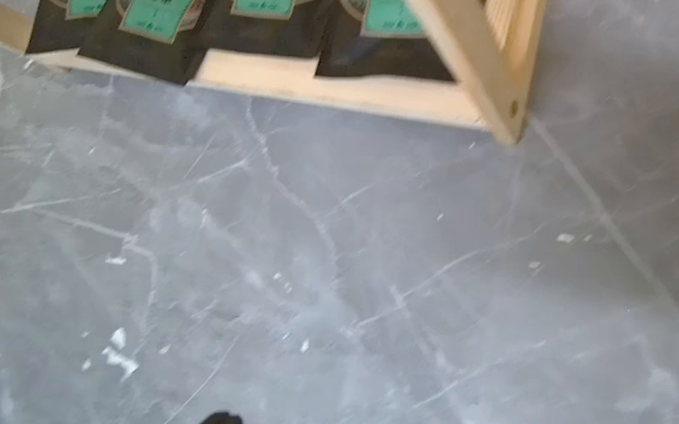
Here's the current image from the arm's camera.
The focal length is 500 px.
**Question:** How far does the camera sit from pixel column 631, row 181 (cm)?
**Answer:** 19.2

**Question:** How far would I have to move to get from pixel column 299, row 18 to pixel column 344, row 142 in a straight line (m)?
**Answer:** 0.064

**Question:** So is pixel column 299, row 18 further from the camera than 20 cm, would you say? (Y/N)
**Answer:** Y

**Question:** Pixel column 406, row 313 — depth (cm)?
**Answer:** 23.3

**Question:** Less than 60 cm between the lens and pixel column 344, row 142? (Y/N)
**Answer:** Y

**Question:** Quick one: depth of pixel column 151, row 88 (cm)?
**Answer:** 34.1

